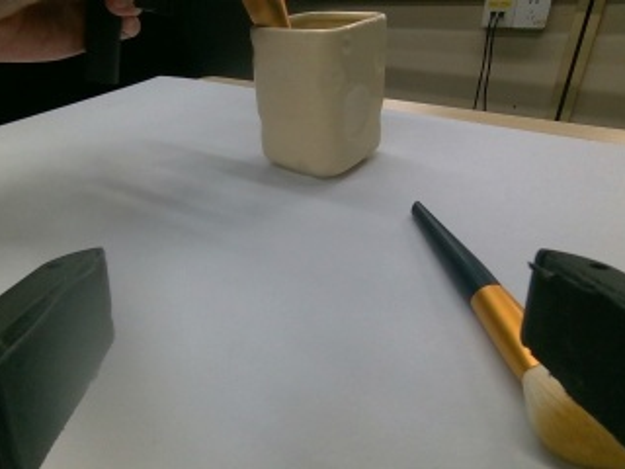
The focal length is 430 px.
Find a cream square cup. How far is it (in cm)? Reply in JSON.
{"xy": [319, 59], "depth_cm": 27.8}
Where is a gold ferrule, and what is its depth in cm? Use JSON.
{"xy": [500, 313], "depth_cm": 18.3}
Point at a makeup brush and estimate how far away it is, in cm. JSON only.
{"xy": [575, 436], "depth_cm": 13.8}
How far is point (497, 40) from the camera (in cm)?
128.4
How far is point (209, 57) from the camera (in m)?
1.189
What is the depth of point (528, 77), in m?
1.287
